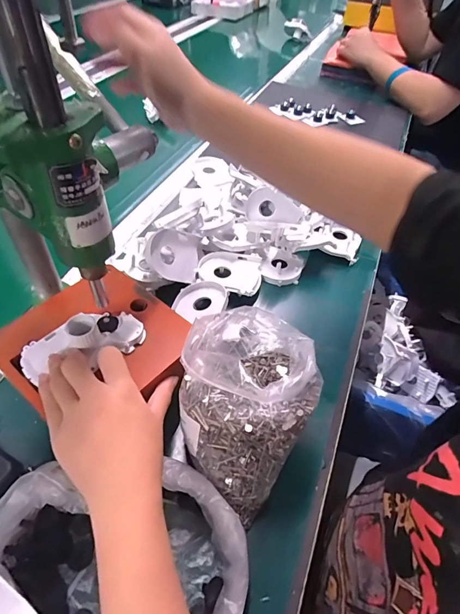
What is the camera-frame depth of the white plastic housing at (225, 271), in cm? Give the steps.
Opposite edges: (196, 269), (261, 279)
True size parallel to the image plane ≈ 8.7 cm
Apparent size = √((261 − 196)² + (279 − 269)²) = 66 px
Focal length ≈ 380 px
Distance = focal length × true size / apparent size = 380 × 8.7 / 66 = 50.1 cm
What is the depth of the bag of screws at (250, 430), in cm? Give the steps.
Opposite edges: (248, 306), (248, 528)
True size parallel to the image plane ≈ 19.9 cm
Apparent size = 528 − 306 = 222 px
Distance = focal length × true size / apparent size = 380 × 19.9 / 222 = 34.1 cm
